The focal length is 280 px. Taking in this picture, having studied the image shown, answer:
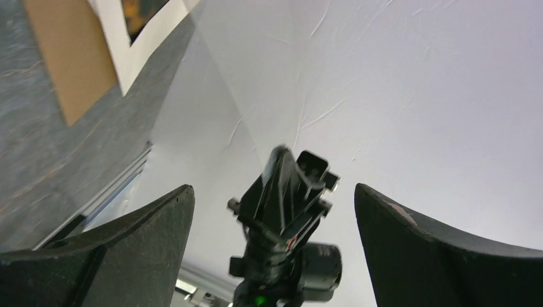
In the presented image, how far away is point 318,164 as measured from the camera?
37.0cm

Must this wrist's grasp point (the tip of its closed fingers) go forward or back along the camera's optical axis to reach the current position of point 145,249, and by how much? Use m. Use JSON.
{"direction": "back", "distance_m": 0.057}

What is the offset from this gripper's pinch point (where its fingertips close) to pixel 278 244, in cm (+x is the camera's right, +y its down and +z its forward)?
(0.5, 6.6, 11.1)

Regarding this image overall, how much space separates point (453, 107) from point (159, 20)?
0.493 meters

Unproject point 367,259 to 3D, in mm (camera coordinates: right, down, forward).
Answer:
(42, 48, 126)

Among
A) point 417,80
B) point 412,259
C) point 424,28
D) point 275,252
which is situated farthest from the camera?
point 417,80

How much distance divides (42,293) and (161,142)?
55.0cm

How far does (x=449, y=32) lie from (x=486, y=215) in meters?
0.395

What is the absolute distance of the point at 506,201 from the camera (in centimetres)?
56.8

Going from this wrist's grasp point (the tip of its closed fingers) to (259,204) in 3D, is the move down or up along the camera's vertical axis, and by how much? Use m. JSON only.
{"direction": "down", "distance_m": 0.027}

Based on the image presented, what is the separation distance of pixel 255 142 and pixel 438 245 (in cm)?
49.0

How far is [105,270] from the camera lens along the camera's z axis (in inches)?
2.80

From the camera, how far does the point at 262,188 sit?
24.8 cm

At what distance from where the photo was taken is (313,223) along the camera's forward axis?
1.009 ft

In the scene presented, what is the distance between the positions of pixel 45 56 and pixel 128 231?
15.5 cm

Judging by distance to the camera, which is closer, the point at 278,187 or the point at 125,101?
the point at 278,187

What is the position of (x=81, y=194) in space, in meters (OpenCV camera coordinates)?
(-0.250, 0.051, 0.353)

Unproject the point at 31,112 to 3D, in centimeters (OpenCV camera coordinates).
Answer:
(-16.8, -2.9, 18.8)

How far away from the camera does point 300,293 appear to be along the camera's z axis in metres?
0.341

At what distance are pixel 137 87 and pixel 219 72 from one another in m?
0.183

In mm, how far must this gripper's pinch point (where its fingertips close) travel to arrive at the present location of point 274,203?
100

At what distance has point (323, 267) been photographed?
13.34 inches

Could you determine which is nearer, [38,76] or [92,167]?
[38,76]

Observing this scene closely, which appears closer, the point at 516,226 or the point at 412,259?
the point at 412,259

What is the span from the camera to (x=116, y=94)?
29.1 cm

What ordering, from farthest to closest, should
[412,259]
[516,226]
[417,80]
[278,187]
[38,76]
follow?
[516,226], [417,80], [278,187], [38,76], [412,259]

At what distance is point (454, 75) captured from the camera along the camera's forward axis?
472mm
